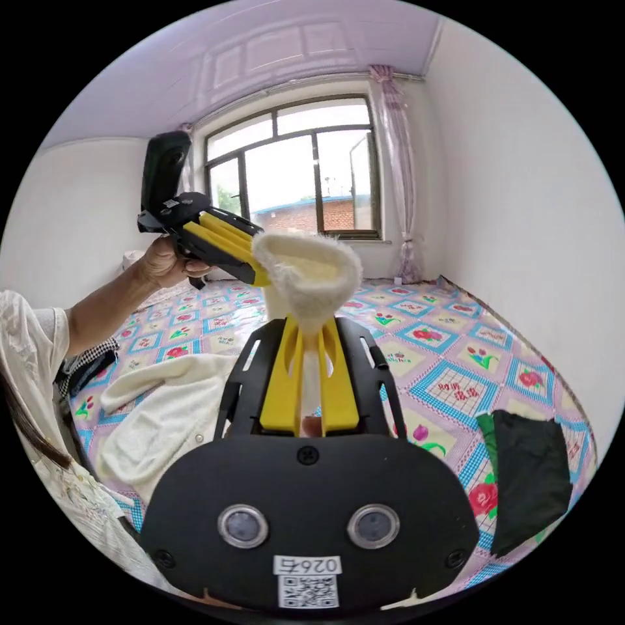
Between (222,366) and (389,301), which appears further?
(389,301)

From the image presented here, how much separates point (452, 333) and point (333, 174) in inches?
68.60

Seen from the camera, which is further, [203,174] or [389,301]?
[203,174]

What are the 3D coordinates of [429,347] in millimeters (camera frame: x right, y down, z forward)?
(505, 130, 705)

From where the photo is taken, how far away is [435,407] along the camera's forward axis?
43.6 cm

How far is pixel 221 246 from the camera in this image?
0.132 meters

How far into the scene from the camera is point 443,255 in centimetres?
149.9

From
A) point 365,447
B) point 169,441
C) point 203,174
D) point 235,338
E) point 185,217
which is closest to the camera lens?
point 365,447

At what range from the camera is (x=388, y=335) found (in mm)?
822

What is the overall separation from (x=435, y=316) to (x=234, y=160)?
2.524m

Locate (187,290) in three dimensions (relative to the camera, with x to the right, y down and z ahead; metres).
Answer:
(-1.453, -0.314, 1.790)

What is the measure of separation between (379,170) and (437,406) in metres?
1.923

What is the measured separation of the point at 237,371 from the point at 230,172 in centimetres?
249.7

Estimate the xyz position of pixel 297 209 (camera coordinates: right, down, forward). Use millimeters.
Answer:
(-174, -1138, 1734)

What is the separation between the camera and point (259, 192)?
1690 mm

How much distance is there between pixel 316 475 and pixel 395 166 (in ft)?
6.452

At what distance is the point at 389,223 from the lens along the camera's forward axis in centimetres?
153.0

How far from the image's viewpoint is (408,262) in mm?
1534

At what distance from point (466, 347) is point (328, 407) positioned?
0.916 meters

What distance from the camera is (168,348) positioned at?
0.766 m

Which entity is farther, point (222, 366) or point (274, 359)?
point (222, 366)

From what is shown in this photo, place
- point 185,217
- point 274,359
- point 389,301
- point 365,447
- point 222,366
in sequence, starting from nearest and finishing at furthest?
point 365,447 → point 274,359 → point 185,217 → point 222,366 → point 389,301

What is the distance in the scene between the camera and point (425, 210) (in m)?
1.358
